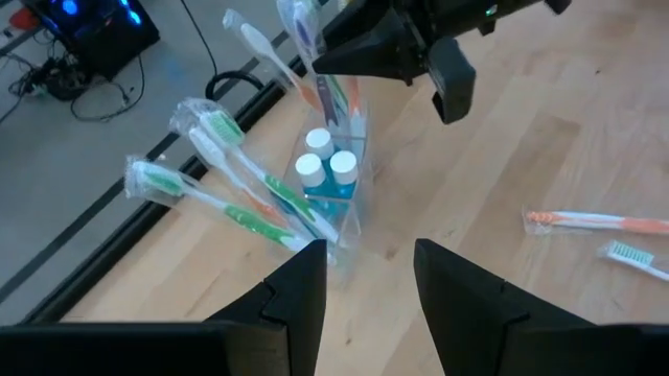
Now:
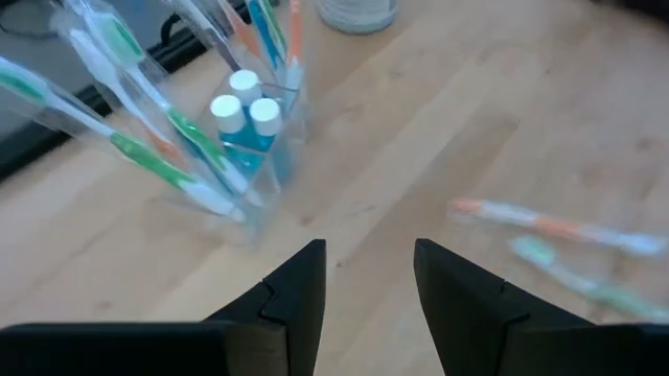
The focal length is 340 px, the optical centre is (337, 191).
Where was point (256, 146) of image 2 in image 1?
[337, 194]
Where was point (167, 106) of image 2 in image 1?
[263, 174]
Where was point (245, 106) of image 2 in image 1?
[323, 160]
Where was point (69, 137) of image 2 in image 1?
[167, 209]
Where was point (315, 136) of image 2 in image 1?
[381, 173]
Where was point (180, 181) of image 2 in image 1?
[282, 237]
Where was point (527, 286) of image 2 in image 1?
[629, 292]
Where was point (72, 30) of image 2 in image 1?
[191, 129]
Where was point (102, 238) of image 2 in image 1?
[211, 295]
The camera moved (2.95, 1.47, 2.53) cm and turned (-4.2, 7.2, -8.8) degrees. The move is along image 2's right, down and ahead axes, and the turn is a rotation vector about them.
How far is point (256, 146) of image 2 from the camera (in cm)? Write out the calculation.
In image 1: (337, 194)
Lens distortion: small
With the camera's turn undone = (337, 194) rotated by (4.2, -7.2, 8.8) degrees = (296, 166)
Disparity in x = 296 - 256 = 40 px
Pixels from centre = 296 - 337 = -41 px
Depth = (focal length × move right - pixels from centre × move ahead) / disparity = (340 × 2.95 - (-41) × 2.53) / 40 = (1003 - (-103.73)) / 40 = 1106.73 / 40 = 27.7 cm
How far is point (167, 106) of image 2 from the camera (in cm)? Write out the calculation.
In image 1: (263, 174)
Lens distortion: small
With the camera's turn undone = (263, 174) rotated by (4.2, -7.2, 8.8) degrees = (222, 133)
Disparity in x = 222 - 167 = 55 px
Pixels from centre = 222 - 337 = -115 px
Depth = (focal length × move right - pixels from centre × move ahead) / disparity = (340 × 2.95 - (-115) × 2.53) / 55 = (1003 - (-290.95)) / 55 = 1293.95 / 55 = 23.5 cm
